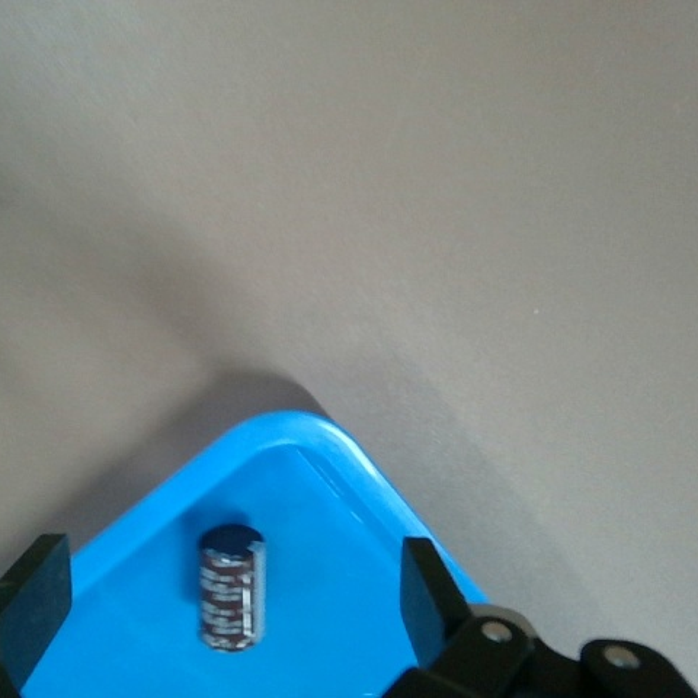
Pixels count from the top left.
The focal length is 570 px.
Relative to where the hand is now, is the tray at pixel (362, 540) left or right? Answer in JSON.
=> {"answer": "right"}
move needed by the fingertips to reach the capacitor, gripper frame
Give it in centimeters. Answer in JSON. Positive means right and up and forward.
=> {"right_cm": -0.5, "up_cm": -4.1, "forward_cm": 6.7}
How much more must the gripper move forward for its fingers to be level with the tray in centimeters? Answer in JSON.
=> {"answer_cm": 10.2}
